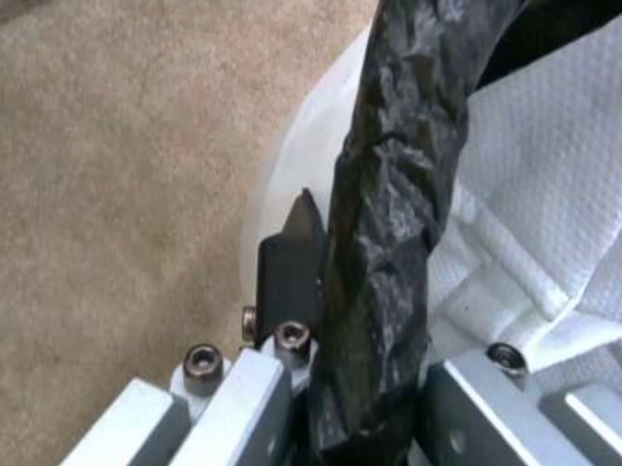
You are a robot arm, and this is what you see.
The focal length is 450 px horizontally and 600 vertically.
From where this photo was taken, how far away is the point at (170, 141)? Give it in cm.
48.9
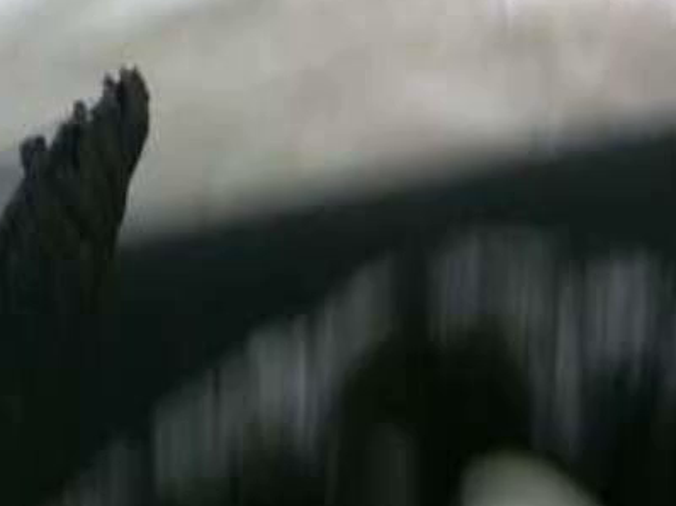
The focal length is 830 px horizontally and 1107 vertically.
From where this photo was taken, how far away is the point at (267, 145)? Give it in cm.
44.4
